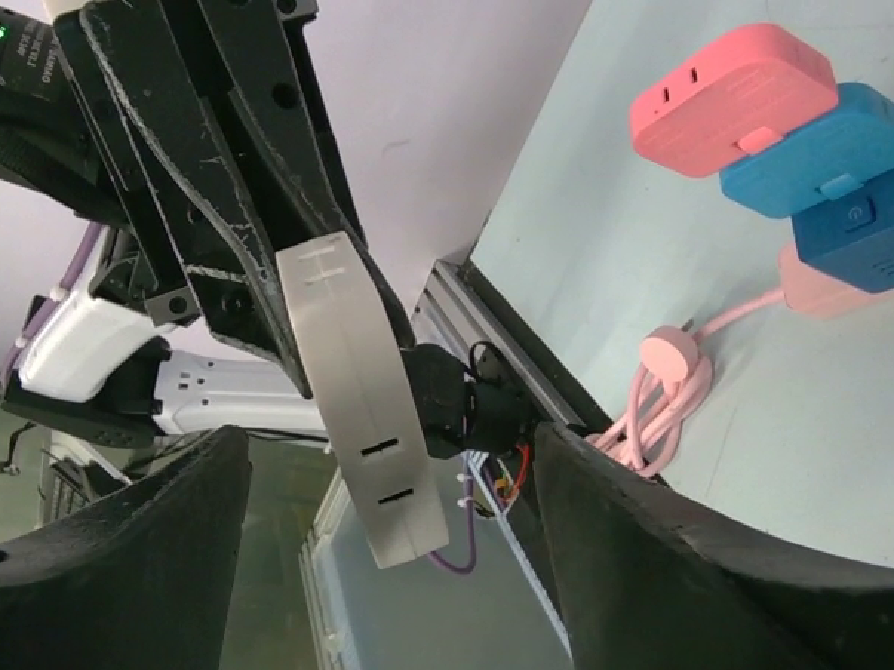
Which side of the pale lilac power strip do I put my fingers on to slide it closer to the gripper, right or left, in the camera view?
Right.
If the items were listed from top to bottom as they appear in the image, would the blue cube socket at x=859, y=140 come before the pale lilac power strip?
Yes.
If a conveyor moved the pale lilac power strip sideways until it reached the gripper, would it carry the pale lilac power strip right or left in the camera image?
Left.
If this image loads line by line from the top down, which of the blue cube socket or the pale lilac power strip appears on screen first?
The blue cube socket.
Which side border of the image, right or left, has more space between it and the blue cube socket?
Left.
